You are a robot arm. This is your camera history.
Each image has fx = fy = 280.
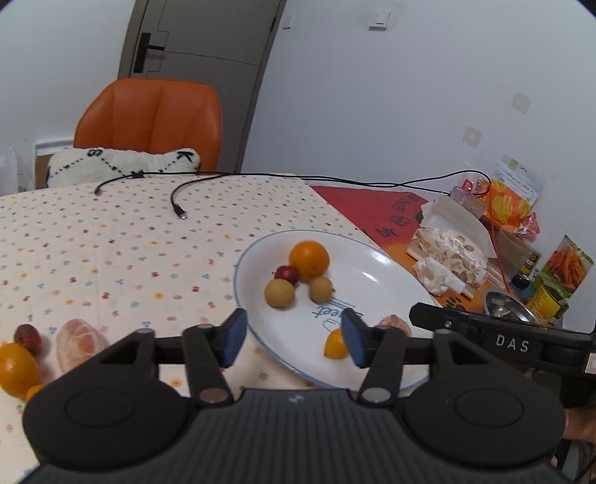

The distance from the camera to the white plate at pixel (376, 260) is thirteen inches.
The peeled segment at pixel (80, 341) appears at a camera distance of six inches.
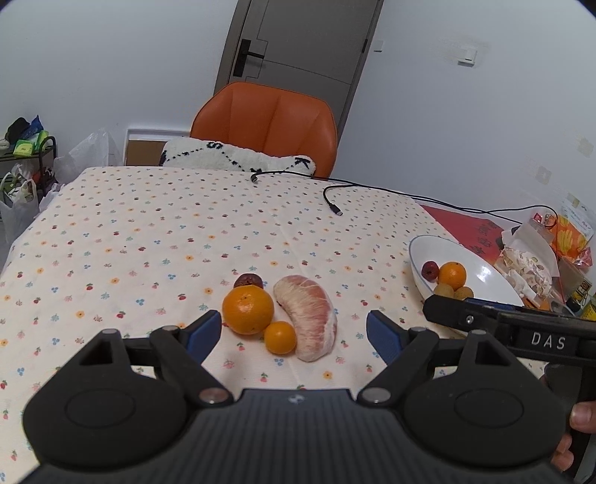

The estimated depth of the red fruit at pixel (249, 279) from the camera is nine inches.
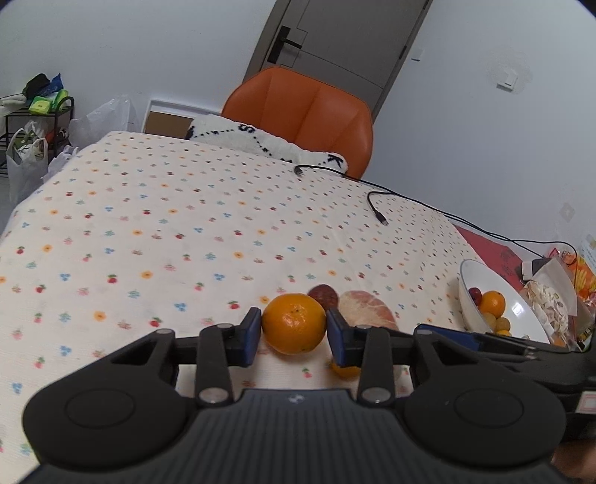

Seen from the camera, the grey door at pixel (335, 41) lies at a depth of fifty inches.
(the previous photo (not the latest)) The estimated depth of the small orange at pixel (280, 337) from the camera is eight inches.
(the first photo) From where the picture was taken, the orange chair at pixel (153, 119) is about twenty-eight inches away.
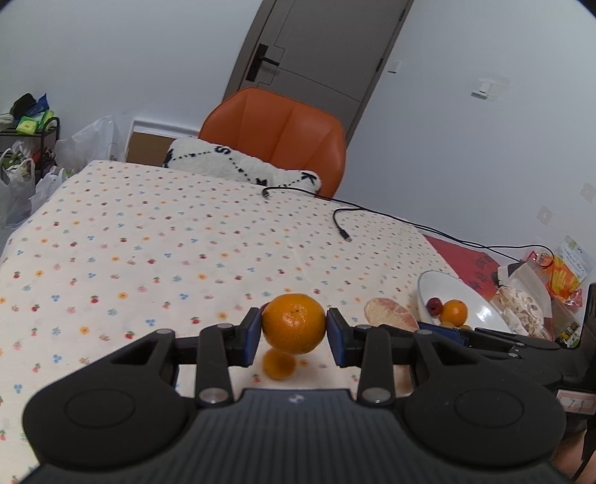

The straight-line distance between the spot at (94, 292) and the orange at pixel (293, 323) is seven inches.
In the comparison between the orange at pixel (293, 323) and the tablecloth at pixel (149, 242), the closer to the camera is the orange.
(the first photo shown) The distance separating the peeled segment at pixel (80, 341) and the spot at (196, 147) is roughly twenty-seven inches.
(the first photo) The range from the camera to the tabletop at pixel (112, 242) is ten inches.
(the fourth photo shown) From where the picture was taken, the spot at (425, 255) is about twenty-one inches away.
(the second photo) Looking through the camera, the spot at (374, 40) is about fifty-four inches away.
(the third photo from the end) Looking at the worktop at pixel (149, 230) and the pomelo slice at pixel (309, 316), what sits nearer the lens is the pomelo slice.
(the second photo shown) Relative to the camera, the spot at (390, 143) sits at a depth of fifty-three inches.
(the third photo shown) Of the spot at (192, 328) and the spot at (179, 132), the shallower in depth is the spot at (192, 328).
